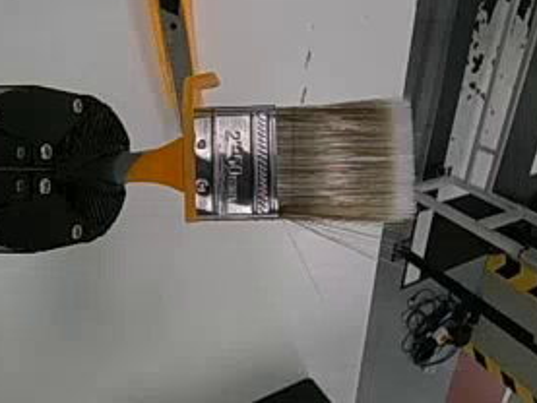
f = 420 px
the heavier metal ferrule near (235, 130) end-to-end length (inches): 1.8
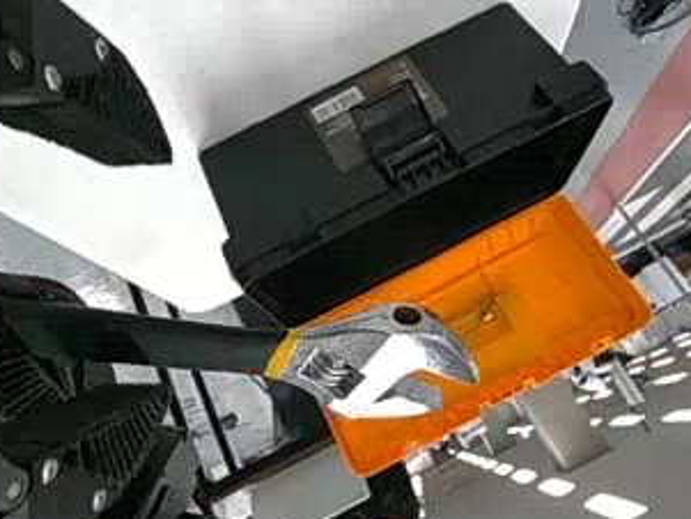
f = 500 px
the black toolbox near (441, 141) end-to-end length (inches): 13.4
